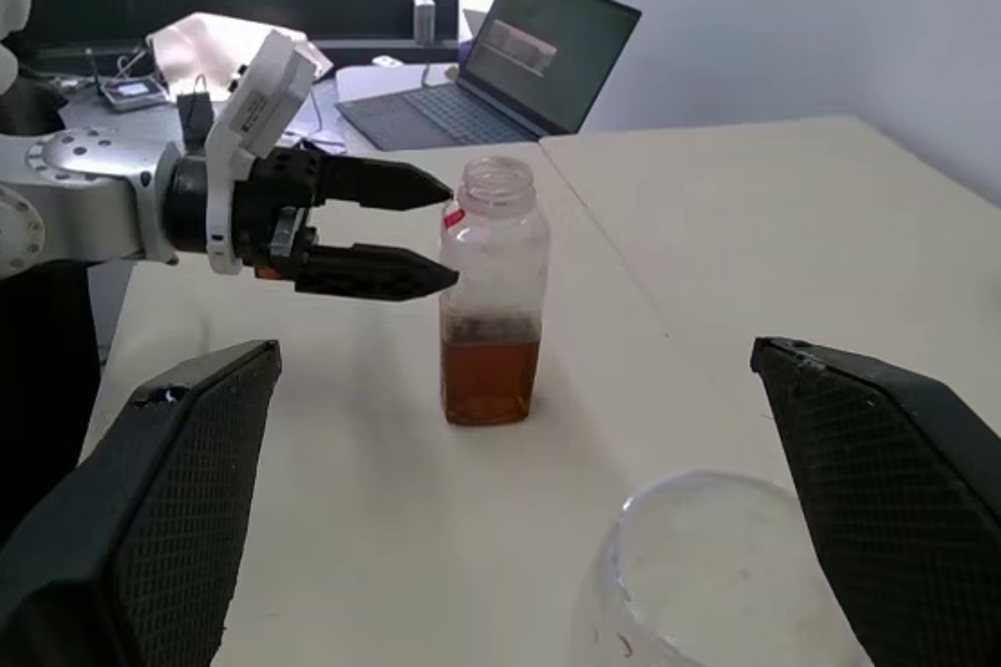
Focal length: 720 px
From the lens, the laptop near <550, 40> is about 41.3 inches away.
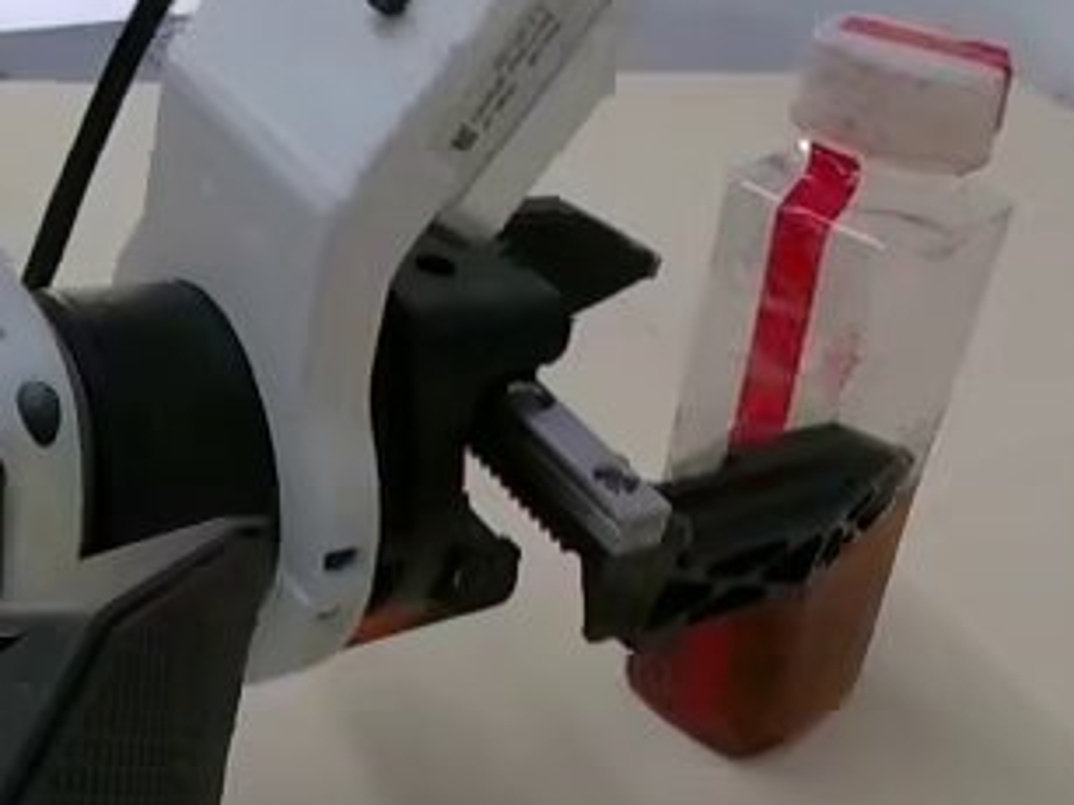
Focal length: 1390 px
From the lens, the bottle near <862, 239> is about 9.6 inches away.
